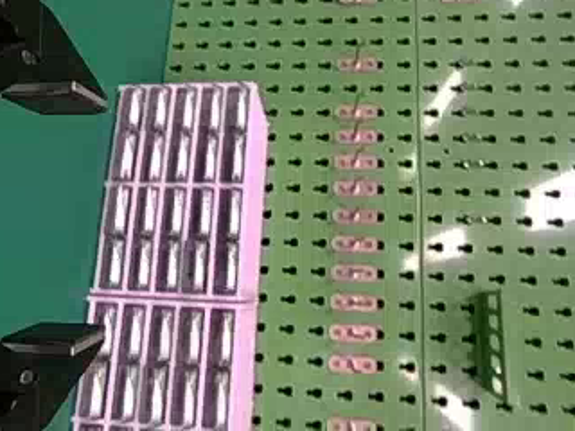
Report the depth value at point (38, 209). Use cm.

approximately 44.6 cm

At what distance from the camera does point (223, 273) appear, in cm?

approximately 54.3 cm

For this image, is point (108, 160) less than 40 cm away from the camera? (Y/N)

N

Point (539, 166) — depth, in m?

approximately 0.682 m

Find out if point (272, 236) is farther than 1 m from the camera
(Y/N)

N

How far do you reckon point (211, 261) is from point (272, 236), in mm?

approximately 179 mm

